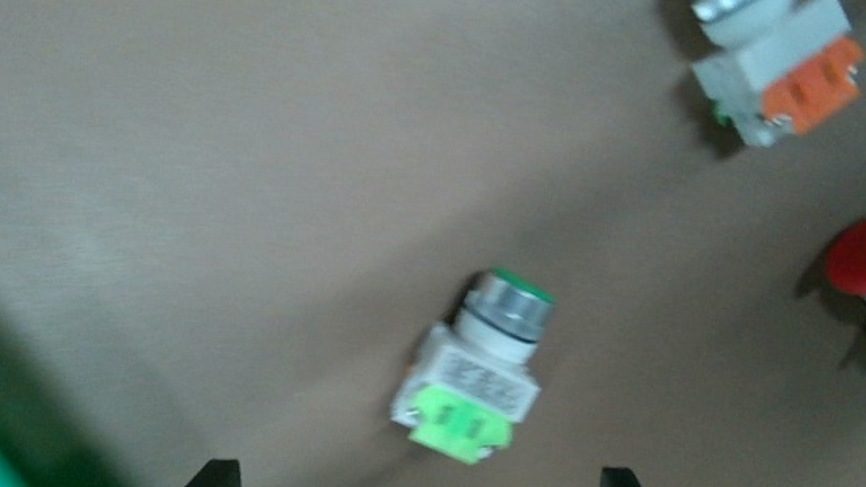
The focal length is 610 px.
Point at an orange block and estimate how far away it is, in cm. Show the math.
Position in the image: (819, 85)
Edges: (772, 120), (862, 57)
Size in pixels = sqrt((862 - 772)**2 + (120 - 57)**2) = 110 px
True size ~ 3.4 cm
Depth = focal length * true size / size in pixels = 610 * 3.4 / 110 = 18.9 cm
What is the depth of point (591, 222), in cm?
22.3
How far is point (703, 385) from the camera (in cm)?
24.3
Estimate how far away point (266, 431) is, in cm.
22.4
